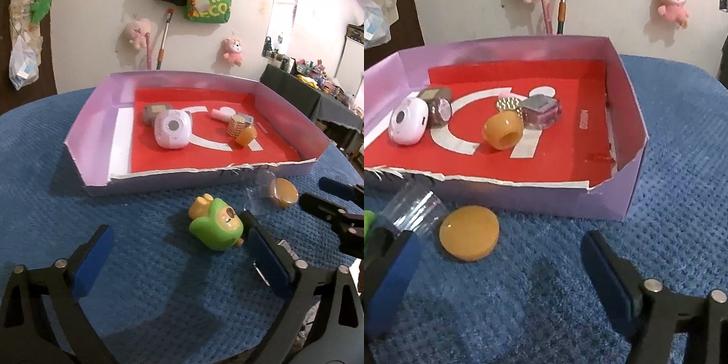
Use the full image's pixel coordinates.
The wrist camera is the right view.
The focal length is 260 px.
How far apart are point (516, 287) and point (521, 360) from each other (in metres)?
0.044

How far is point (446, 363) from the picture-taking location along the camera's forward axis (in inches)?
4.04

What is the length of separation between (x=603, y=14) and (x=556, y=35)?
108.2cm

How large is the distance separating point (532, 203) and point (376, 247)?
0.109m

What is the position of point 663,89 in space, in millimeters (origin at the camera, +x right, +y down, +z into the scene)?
(171, -124, 317)

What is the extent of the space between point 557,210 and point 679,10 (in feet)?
4.306

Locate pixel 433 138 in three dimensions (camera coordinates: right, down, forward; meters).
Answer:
(-0.116, -0.045, 0.243)

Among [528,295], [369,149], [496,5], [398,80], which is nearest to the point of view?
[528,295]

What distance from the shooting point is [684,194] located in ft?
0.597

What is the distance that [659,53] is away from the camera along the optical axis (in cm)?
117.9

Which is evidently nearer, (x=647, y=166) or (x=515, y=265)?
(x=515, y=265)

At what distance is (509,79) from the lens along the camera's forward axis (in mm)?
322

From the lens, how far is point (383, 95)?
29.8cm

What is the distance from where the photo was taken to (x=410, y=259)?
9.0cm

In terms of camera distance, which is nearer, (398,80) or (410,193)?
(410,193)

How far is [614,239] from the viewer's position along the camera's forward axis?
0.159 metres

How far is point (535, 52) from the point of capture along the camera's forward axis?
11.68 inches
